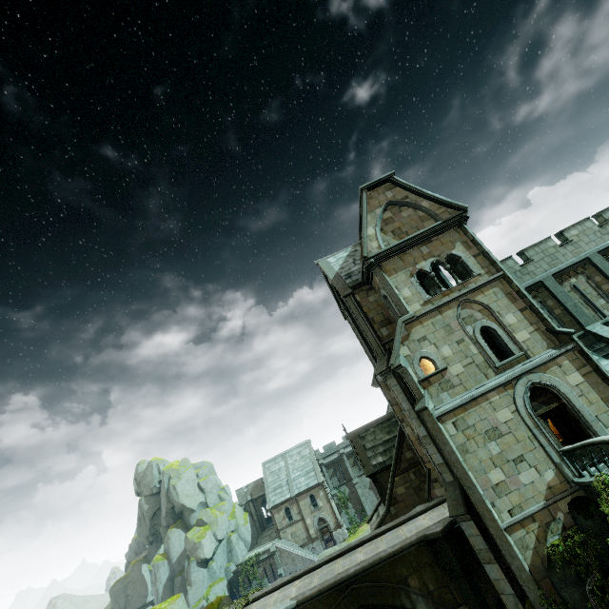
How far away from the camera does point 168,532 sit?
146 ft

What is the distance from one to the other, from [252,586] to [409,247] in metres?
46.1

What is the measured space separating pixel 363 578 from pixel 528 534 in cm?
734

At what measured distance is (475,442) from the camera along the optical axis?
1331 cm

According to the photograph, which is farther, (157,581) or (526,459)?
(157,581)

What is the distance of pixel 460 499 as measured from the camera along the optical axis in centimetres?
1402

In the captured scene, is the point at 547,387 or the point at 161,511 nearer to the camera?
the point at 547,387

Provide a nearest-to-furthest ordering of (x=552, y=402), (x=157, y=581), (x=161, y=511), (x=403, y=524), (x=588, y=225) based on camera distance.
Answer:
(x=552, y=402) → (x=403, y=524) → (x=588, y=225) → (x=157, y=581) → (x=161, y=511)

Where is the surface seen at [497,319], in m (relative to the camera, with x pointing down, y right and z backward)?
(0.75, 9.75, -15.41)

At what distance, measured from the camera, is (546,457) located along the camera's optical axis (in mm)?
12719

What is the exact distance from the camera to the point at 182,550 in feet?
142

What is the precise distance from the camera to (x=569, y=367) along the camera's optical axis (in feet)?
45.5

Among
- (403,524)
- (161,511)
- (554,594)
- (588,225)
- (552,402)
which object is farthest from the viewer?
(161,511)

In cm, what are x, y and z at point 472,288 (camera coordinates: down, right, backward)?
(-83, 884, -1603)

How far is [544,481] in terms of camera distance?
489 inches

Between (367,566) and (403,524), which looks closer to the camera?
(367,566)

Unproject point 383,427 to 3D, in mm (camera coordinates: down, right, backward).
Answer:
(10092, 6429, -24938)

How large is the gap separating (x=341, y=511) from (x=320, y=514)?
4800mm

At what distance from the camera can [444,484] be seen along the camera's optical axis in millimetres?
14977

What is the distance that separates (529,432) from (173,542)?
166ft

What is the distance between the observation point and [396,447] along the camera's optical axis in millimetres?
22531

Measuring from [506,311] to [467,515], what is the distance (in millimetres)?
9756

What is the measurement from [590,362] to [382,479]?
15.5 m
